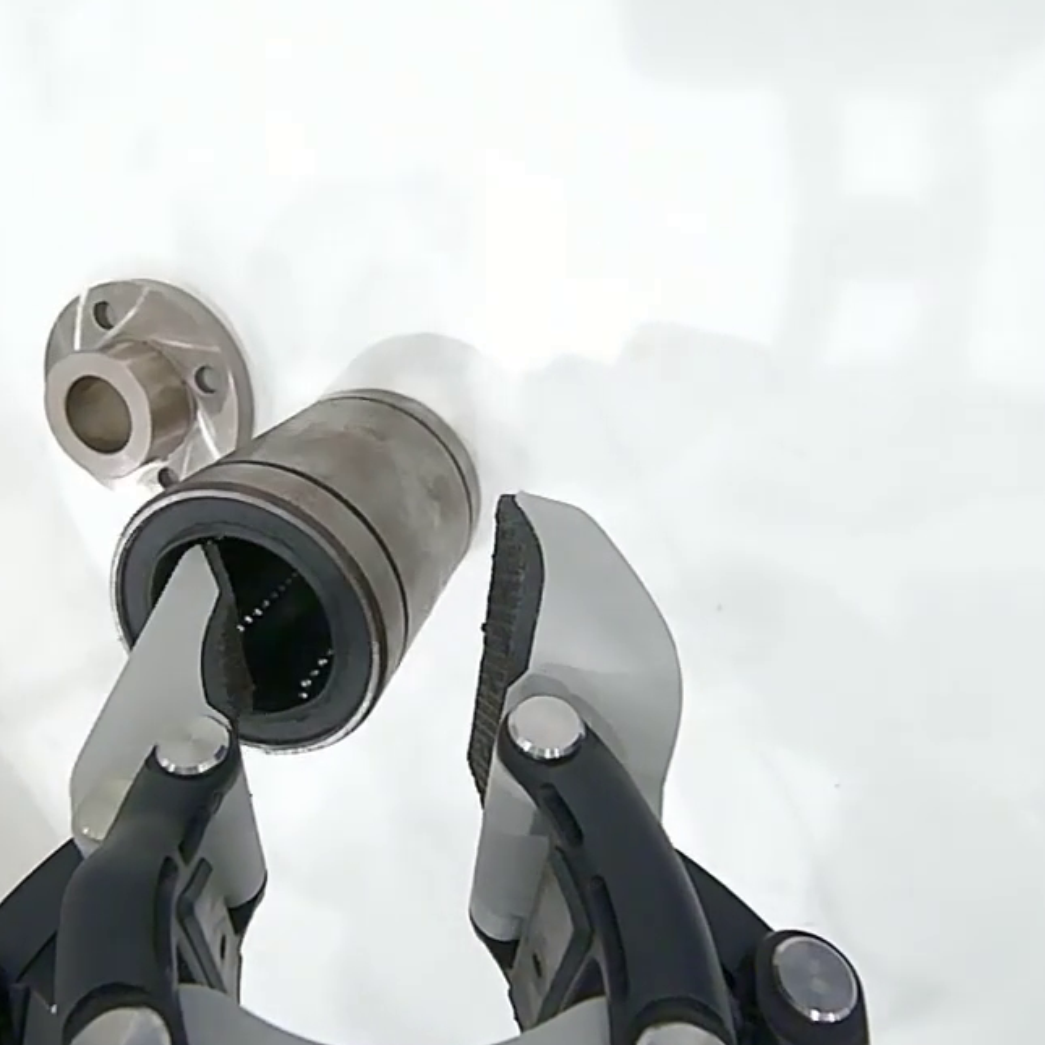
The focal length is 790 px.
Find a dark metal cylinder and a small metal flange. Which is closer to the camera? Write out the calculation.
Dark metal cylinder: pixel (339, 525), depth ≈ 12.9 cm
Small metal flange: pixel (145, 383), depth ≈ 17.0 cm
Depths: 12.9 < 17.0
Closer to the camera: dark metal cylinder
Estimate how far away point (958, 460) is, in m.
0.148
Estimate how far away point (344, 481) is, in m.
0.138
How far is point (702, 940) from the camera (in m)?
0.068
